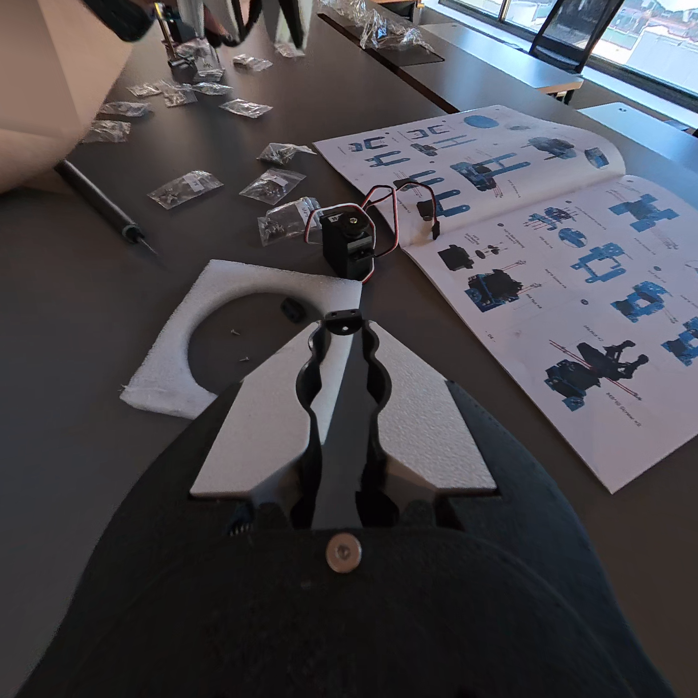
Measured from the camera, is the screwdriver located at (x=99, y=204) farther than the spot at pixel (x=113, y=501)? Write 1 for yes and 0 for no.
1
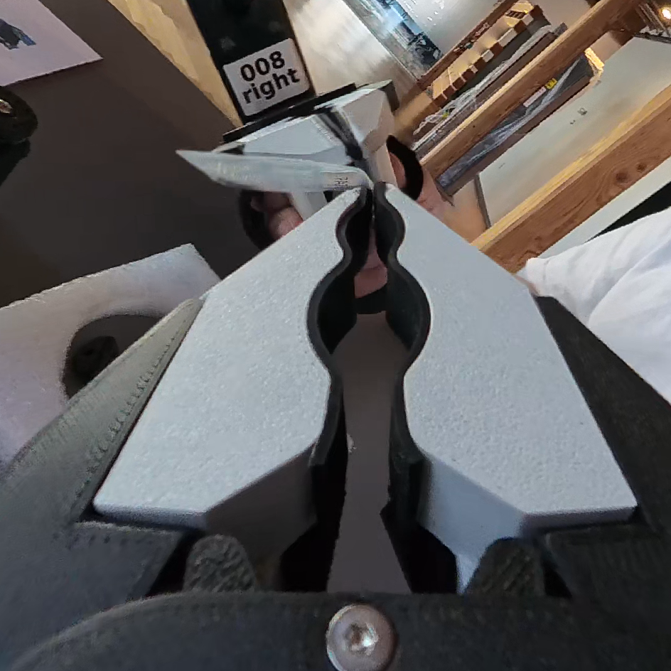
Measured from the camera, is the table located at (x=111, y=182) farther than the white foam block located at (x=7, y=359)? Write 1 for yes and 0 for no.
1
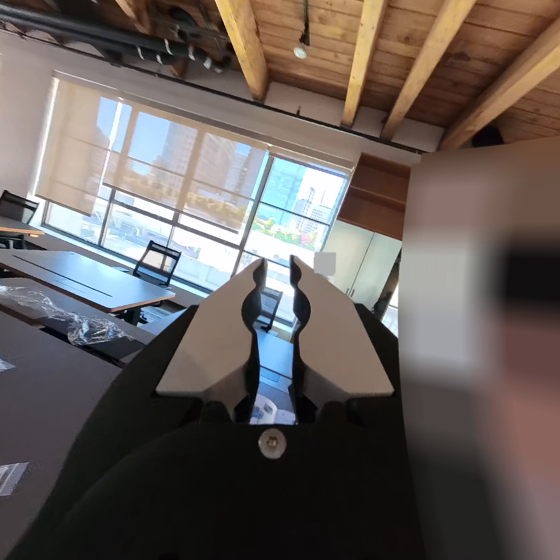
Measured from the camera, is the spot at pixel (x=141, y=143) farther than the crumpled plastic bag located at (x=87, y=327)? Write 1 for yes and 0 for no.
1
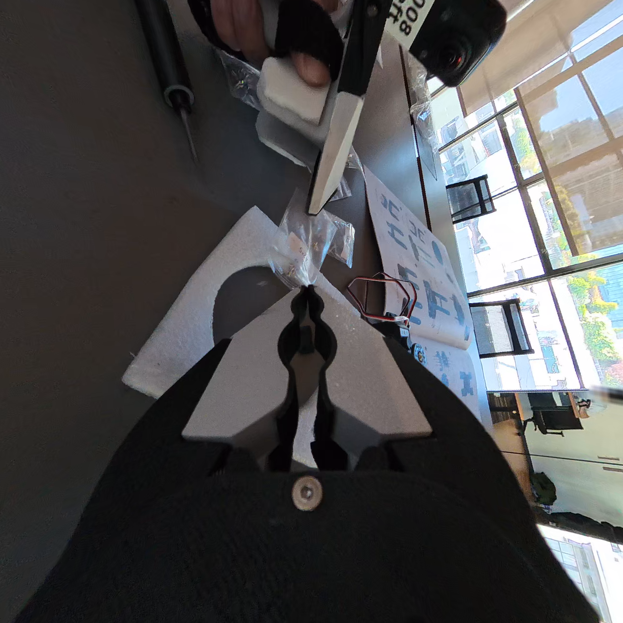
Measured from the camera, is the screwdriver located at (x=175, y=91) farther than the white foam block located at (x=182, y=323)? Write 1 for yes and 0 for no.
1
